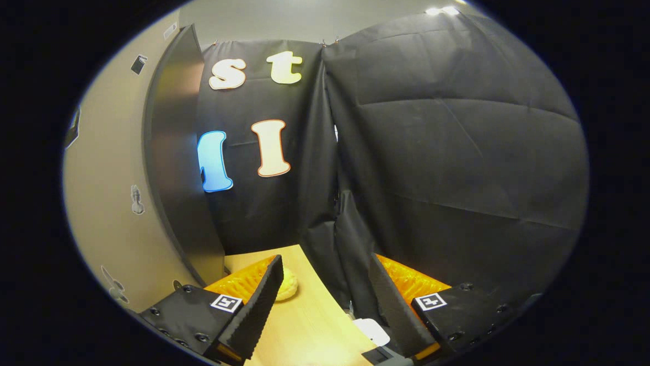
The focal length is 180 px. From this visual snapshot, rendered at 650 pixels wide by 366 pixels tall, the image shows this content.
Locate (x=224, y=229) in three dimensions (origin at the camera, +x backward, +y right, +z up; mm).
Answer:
(-717, -483, -251)

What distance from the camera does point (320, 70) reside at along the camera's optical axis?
2.745ft

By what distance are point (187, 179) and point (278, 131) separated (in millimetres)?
544

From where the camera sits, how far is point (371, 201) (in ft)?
2.425

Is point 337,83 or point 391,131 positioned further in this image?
point 337,83

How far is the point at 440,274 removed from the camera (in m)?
0.467

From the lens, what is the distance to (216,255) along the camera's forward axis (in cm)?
45.9

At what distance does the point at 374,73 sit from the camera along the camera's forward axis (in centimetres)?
57.9

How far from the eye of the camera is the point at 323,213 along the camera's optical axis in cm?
92.0

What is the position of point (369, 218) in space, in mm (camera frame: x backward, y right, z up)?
(-781, 204, -188)

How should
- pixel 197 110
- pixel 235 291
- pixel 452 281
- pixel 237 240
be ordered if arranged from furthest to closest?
pixel 237 240 > pixel 197 110 > pixel 452 281 > pixel 235 291

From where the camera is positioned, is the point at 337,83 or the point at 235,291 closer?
the point at 235,291

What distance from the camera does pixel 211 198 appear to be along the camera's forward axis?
673 millimetres

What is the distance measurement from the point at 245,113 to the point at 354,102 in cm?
51.0

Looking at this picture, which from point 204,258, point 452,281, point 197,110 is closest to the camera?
point 204,258

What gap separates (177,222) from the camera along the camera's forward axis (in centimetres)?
25.7

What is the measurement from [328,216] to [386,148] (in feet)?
1.677

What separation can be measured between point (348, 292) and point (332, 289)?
10.4 centimetres

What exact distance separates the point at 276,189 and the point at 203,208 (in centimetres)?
41.5

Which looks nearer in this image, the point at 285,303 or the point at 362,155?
the point at 285,303

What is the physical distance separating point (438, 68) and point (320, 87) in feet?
2.110

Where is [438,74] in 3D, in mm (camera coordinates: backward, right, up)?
(-382, 373, 408)

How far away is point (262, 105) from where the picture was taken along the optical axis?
753 mm
